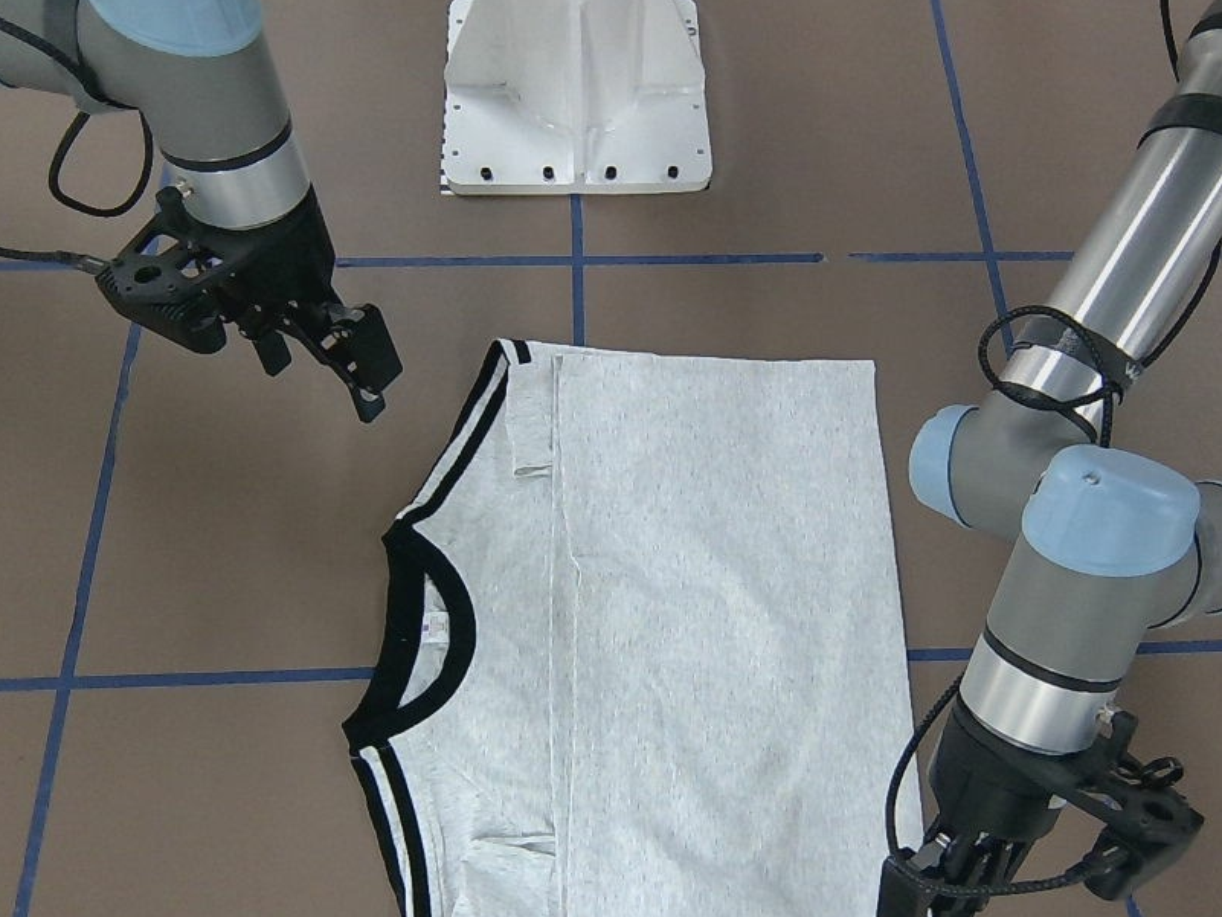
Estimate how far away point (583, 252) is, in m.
1.005
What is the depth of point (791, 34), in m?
1.139
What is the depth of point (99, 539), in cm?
86.2
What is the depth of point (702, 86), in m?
1.074
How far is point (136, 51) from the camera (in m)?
0.528
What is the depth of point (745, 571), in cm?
85.9
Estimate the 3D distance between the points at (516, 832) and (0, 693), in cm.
41.2
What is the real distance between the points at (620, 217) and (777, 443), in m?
0.287
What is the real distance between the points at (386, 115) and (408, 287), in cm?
22.0
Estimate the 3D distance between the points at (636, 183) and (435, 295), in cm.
22.7
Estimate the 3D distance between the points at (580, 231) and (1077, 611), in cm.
65.7
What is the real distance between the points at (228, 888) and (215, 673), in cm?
16.2
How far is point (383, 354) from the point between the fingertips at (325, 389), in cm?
9.3
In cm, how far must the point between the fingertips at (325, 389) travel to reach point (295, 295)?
12.7
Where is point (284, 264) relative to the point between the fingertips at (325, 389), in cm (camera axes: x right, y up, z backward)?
1.8, 5.8, 13.9
